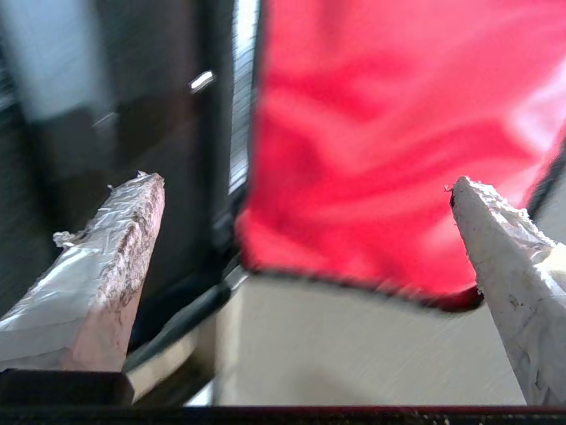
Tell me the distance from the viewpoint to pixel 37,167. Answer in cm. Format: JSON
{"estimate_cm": 16.6}
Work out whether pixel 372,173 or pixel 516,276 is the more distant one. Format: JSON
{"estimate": "pixel 372,173"}
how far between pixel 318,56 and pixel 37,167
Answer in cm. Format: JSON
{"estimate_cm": 15.0}
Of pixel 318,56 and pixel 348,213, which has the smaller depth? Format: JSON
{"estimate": "pixel 318,56"}
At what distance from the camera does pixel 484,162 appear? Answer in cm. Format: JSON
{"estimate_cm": 21.9}
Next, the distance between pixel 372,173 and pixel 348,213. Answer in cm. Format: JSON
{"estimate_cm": 3.2}
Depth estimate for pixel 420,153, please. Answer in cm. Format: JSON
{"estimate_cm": 22.4}
